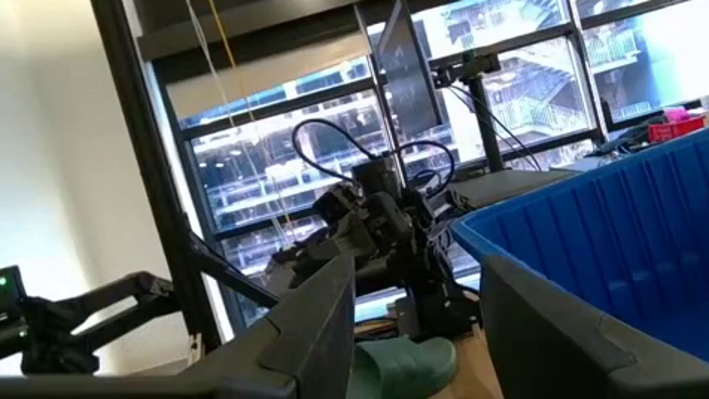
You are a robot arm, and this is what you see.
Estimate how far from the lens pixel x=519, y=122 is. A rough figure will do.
Its depth is about 3.9 metres.
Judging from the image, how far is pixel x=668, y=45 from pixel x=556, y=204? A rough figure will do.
About 4.0 metres.
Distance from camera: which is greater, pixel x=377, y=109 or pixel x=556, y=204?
Pixel x=377, y=109 sits farther back.
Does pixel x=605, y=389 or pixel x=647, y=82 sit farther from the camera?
It would be pixel x=647, y=82.
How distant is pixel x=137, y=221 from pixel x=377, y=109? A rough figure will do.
2.0 metres
